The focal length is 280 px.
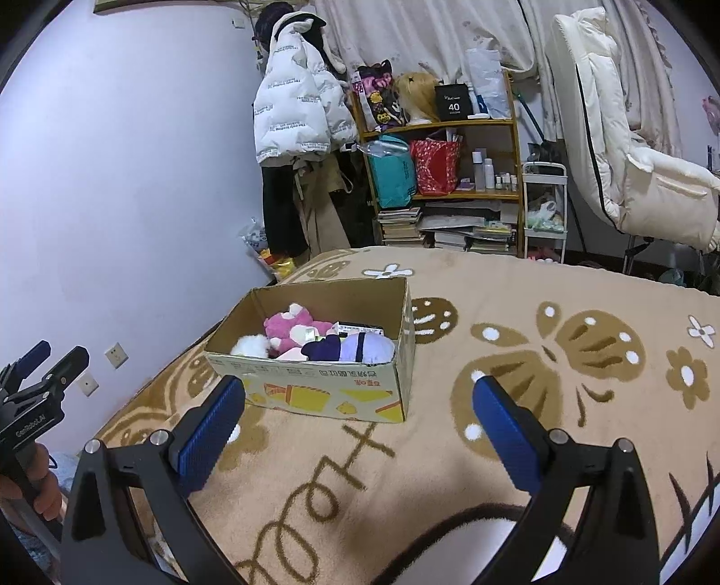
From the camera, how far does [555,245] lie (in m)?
1.137

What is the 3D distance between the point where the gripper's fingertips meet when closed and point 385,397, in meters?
0.155

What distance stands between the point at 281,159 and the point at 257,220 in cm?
47.9

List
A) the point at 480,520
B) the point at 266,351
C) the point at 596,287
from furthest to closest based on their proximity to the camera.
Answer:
the point at 596,287, the point at 266,351, the point at 480,520

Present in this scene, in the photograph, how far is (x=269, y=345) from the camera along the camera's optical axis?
35.8cm

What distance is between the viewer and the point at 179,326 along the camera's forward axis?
1.105m

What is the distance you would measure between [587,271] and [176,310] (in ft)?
4.881

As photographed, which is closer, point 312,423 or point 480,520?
point 480,520

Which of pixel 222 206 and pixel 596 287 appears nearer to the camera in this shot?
pixel 596 287

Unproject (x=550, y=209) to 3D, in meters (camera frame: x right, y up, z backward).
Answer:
(0.798, 0.372, -0.919)

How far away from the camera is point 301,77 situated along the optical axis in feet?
2.715

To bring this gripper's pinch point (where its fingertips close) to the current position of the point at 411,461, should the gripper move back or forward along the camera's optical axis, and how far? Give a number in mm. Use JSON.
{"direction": "forward", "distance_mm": 123}

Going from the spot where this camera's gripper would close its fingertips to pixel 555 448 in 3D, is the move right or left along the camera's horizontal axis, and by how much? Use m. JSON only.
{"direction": "right", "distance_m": 0.056}

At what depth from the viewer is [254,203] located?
1.342 metres

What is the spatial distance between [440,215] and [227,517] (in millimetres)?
1309

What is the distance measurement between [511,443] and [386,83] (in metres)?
1.316

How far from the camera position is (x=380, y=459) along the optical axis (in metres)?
0.262

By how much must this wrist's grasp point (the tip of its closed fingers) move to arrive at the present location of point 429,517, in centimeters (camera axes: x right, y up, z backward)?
(6.5, -16.9, -6.6)

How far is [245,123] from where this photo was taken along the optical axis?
118.6 centimetres

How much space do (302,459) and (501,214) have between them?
1.229 meters

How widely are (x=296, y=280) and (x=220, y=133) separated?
1025 millimetres

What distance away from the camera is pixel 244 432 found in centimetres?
31.7

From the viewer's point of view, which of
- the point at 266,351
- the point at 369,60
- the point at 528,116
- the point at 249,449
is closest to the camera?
the point at 249,449

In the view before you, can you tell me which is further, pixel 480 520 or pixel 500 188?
pixel 500 188

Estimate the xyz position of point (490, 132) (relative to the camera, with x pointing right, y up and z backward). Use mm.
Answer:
(624, 792, -1038)

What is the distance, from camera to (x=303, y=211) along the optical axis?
1.253 m

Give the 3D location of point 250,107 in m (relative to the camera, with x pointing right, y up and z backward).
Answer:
(-0.600, 1.059, -1.182)
